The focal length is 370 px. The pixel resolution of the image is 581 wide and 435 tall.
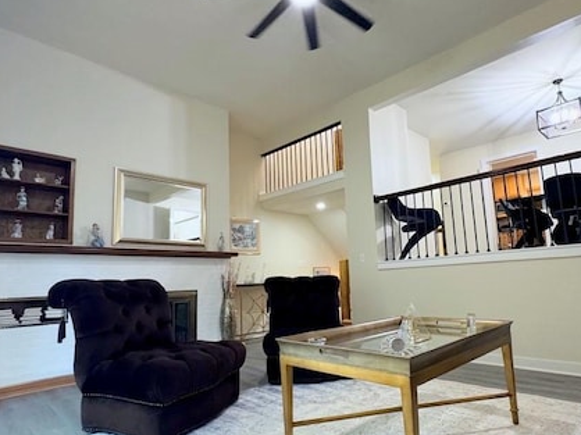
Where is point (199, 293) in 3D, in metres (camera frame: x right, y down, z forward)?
(-1.18, 1.02, 4.96)

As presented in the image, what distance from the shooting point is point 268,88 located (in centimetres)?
523

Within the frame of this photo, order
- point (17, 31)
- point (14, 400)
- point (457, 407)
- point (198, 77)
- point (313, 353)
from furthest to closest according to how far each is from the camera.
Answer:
point (198, 77) > point (17, 31) > point (14, 400) > point (457, 407) > point (313, 353)

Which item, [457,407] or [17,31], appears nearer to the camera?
[457,407]

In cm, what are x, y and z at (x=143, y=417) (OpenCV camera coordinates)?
(-80, 111, 207)

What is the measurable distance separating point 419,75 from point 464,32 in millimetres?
687

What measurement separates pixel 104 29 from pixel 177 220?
7.26 feet

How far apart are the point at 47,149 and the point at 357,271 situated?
150 inches

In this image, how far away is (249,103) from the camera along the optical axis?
222 inches

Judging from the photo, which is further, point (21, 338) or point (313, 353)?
point (21, 338)

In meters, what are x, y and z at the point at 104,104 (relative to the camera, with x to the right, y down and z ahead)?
(-2.15, -1.31, 4.65)

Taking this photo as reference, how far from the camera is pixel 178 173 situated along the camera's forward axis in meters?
5.14

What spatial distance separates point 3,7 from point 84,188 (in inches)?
69.2

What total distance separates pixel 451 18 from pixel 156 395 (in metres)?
4.17

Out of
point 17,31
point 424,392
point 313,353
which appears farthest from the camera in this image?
point 17,31

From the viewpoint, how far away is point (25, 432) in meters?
2.39

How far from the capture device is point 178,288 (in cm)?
480

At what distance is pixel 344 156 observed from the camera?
530cm

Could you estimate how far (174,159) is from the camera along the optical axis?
16.8 ft

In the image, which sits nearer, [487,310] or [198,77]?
[487,310]

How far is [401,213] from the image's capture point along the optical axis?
455 centimetres

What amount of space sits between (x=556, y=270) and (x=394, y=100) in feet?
9.20

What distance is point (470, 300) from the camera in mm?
3736
